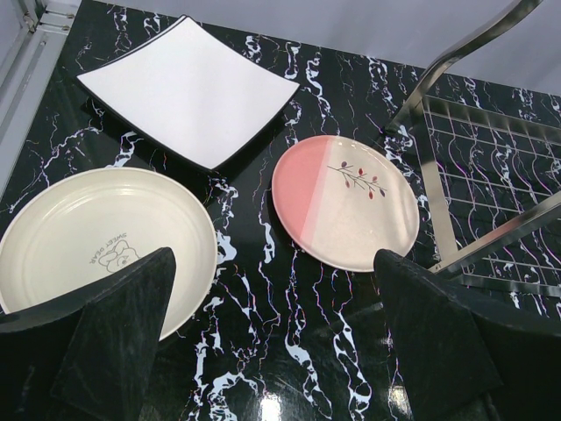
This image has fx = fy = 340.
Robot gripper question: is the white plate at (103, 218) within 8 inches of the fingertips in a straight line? Nope.
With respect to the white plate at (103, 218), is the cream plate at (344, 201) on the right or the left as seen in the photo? Right.
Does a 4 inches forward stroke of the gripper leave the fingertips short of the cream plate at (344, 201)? Yep.
